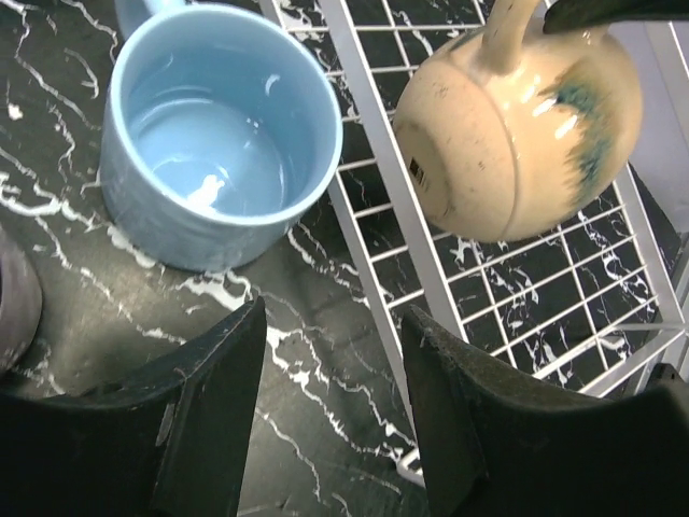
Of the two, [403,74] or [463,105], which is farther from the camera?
[403,74]

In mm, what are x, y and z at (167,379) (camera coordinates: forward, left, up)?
(82, 33, -23)

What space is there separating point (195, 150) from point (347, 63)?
0.105 meters

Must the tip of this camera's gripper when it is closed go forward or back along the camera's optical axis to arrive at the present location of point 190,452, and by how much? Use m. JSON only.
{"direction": "back", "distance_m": 0.073}

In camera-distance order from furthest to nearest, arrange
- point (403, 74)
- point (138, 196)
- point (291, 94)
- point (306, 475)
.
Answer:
point (403, 74) → point (306, 475) → point (291, 94) → point (138, 196)

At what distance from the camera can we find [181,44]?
0.171 meters

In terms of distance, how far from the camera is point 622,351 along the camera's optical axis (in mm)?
387

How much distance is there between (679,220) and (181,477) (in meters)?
0.568

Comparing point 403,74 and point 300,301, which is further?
point 403,74

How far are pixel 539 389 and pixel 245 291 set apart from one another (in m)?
0.185

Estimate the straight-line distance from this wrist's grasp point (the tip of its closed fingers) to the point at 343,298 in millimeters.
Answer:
117

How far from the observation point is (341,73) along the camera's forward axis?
0.290 m

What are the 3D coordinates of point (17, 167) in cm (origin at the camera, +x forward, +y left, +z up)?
(19.9, 15.3, 4.5)

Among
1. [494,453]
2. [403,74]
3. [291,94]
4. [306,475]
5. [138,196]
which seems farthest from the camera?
[403,74]

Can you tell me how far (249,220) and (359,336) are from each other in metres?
0.135

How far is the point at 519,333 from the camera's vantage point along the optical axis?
1.084 feet

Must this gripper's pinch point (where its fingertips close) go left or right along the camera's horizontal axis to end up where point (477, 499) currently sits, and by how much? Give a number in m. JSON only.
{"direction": "right", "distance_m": 0.026}

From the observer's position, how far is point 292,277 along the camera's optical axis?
9.96 inches

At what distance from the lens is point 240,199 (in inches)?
9.43

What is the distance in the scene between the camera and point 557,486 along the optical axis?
50mm

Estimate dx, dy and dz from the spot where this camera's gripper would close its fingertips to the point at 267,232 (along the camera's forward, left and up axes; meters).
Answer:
(0.025, 0.027, 0.031)

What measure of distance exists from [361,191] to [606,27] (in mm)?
157

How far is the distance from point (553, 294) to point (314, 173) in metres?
0.266

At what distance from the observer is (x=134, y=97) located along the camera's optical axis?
177 mm

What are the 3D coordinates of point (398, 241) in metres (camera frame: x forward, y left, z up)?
(0.291, -0.043, 0.014)

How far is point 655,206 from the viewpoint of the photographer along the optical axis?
1.494 feet
